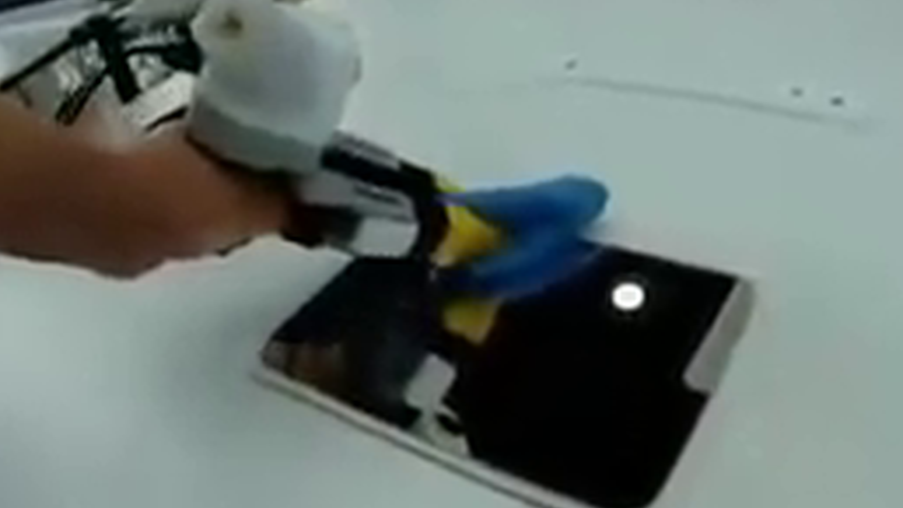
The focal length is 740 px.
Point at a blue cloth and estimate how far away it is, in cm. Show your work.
Position in the image: (540, 215)
Endpoints: (526, 183), (526, 296)
Apparent size = 296 - 183 = 113 px
True size ~ 6.3 cm
Distance = focal length * true size / apparent size = 740 * 6.3 / 113 = 41.3 cm
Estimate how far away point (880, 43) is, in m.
0.56
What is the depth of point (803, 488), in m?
0.26
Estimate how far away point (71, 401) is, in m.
0.40
